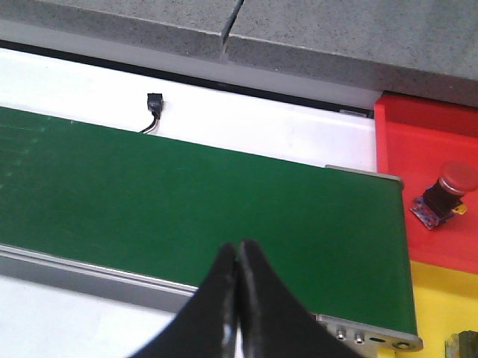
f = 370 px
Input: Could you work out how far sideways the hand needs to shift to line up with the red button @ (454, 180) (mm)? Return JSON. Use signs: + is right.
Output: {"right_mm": 209}
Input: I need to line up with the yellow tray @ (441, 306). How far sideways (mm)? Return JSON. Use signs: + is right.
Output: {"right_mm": 192}
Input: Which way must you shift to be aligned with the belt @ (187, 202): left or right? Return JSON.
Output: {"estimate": "left"}
